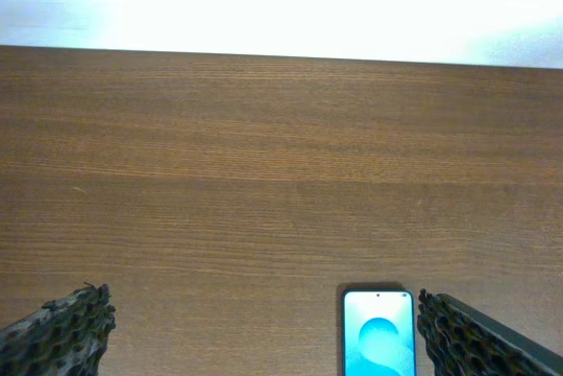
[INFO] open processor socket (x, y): no open processor socket visible
